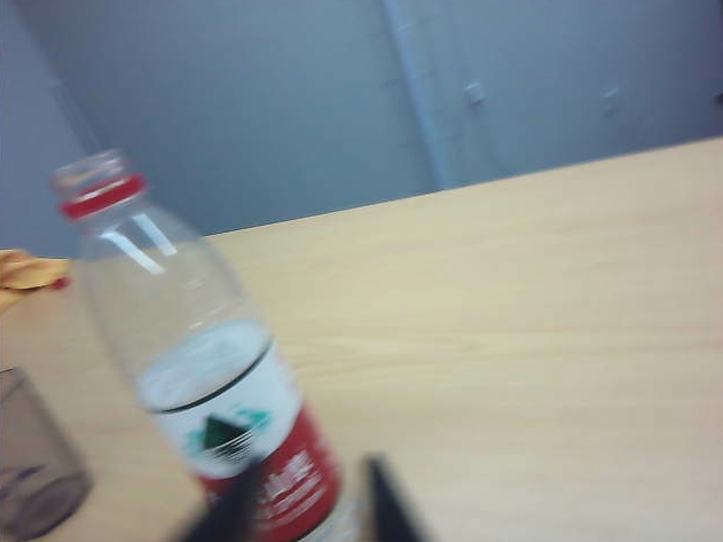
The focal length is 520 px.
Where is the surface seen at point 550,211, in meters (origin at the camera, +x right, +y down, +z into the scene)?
(0.203, -0.064, 0.559)

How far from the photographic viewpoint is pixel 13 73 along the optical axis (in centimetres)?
220.0

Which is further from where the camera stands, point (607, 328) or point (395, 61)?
point (395, 61)

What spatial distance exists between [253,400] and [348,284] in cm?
35.9

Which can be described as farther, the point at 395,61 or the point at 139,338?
the point at 395,61

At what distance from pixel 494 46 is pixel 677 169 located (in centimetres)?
127.0

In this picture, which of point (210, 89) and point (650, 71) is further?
point (210, 89)

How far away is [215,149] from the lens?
2.247 meters

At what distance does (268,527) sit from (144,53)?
7.550 feet

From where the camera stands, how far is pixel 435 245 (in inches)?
22.93

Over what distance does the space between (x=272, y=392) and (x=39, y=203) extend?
2.469m

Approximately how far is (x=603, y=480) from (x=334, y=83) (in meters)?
1.844

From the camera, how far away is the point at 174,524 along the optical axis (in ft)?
1.119

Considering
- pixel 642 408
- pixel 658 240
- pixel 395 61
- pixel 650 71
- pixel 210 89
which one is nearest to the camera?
pixel 642 408

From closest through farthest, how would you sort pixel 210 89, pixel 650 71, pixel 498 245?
pixel 498 245 < pixel 650 71 < pixel 210 89

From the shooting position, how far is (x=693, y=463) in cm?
25.3

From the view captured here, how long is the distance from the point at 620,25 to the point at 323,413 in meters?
1.591

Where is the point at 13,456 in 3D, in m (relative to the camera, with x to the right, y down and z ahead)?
(-0.231, 0.123, 0.349)

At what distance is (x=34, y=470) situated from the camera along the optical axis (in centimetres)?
36.1

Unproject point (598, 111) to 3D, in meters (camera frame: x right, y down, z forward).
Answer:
(0.744, -0.499, 1.633)

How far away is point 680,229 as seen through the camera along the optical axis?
0.443 metres

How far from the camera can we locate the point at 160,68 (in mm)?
2138

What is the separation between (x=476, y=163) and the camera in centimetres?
186.7
